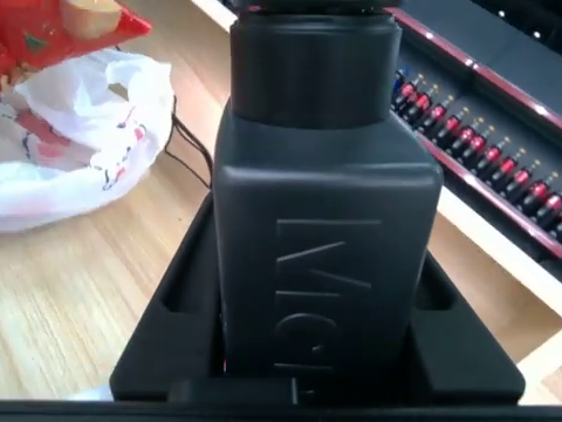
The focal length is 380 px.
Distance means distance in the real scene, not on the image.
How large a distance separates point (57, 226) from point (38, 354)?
0.093 metres

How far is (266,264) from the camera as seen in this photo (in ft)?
0.216

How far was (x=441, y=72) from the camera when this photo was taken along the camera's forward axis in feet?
6.709

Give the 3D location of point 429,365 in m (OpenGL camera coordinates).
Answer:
(0.027, -0.029, -0.071)

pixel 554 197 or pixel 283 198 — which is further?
pixel 554 197

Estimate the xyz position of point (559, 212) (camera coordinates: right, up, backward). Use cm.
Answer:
(125.1, -0.8, -175.7)

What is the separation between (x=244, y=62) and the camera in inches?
2.66

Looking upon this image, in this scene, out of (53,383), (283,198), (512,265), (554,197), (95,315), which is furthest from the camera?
(554,197)

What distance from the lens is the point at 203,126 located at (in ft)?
1.781

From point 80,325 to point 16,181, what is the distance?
0.077 meters

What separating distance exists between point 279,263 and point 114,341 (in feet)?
0.555

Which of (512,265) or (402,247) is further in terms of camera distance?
(512,265)

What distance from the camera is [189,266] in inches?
3.57

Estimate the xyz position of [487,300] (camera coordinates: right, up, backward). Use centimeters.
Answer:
(20.1, -8.7, -37.9)

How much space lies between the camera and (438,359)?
0.073 metres

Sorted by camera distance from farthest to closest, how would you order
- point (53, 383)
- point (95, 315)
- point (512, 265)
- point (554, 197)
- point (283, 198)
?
point (554, 197) → point (512, 265) → point (95, 315) → point (53, 383) → point (283, 198)

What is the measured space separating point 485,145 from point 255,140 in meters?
2.119

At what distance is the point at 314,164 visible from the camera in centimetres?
6.0

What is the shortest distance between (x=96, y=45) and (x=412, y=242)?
11.32 inches

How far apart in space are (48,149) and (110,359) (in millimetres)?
163

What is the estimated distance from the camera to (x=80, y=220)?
0.250 meters

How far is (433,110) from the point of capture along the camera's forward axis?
6.577 feet
